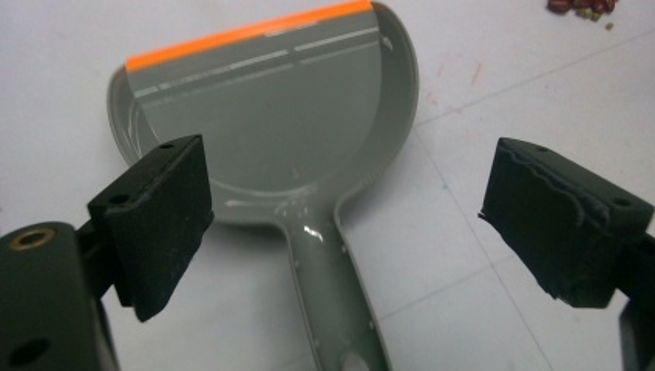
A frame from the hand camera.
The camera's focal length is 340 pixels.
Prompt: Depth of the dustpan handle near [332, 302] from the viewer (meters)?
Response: The dustpan handle near [332, 302] appears at a camera distance of 0.144 meters.

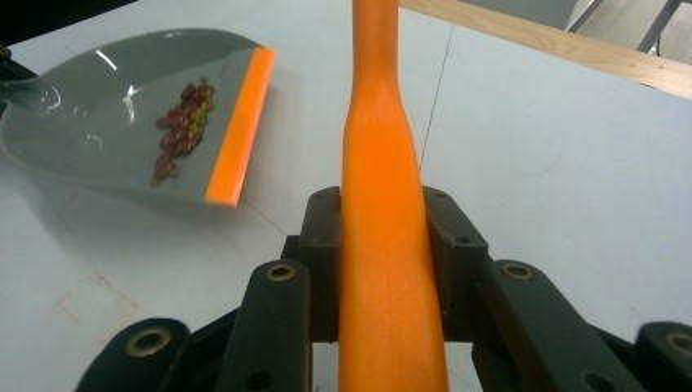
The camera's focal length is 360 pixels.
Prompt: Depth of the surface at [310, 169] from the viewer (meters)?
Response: The surface at [310, 169] appears at a camera distance of 0.252 meters.

